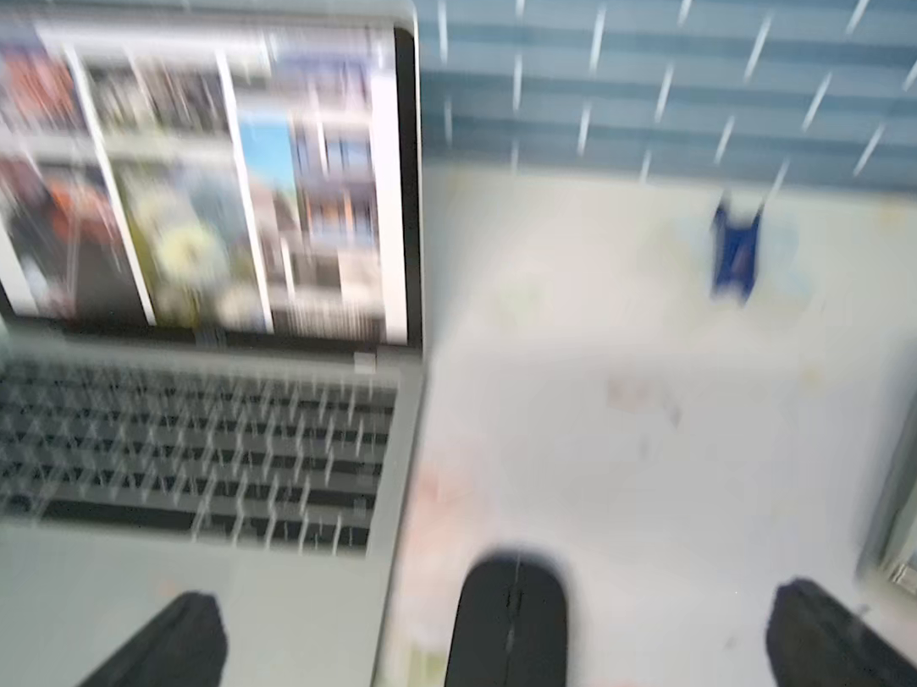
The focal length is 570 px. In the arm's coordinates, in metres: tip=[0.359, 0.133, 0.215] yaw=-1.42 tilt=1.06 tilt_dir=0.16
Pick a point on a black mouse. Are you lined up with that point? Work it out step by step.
Black mouse: pixel (510, 640)
Spot straight below the gripper: (484, 667)
Error right in the picture ≈ 0.013 m
Error up in the picture ≈ 0.010 m
Picture right, in the arm's axes = (cos(yaw), sin(yaw)) = (cos(-1.42), sin(-1.42)) = (0.150, -0.989)
Picture up, in the arm's axes = (-sin(yaw), cos(yaw)) = (0.989, 0.150)
Move = error right × picture right + error up × picture up = 0.013 × (0.150, -0.989) + 0.010 × (0.989, 0.150) = (0.012, -0.011) m
Goal = tip + move = (0.359, 0.133) + (0.012, -0.011) = (0.371, 0.122) m
Length of the move = √(0.012² + (-0.011)²) = 0.016 m
Lined up (within 0.02 m)? 0.016 < 0.02, so yes
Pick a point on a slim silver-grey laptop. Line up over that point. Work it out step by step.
Slim silver-grey laptop: pixel (171, 442)
Spot straight below the gripper: (484, 667)
Error right in the picture ≈ -0.202 m
Error up in the picture ≈ 0.112 m
Picture right, in the arm's axes = (cos(yaw), sin(yaw)) = (cos(-1.42), sin(-1.42)) = (0.150, -0.989)
Picture up, in the arm's axes = (-sin(yaw), cos(yaw)) = (0.989, 0.150)
Move = error right × picture right + error up × picture up = -0.202 × (0.150, -0.989) + 0.112 × (0.989, 0.150) = (0.080, 0.217) m
Goal = tip + move = (0.359, 0.133) + (0.080, 0.217) = (0.439, 0.350) m
Length of the move = √(0.080² + 0.217²) = 0.231 m
Already lined up (within 0.02 m)? 0.231 ≥ 0.02, so no
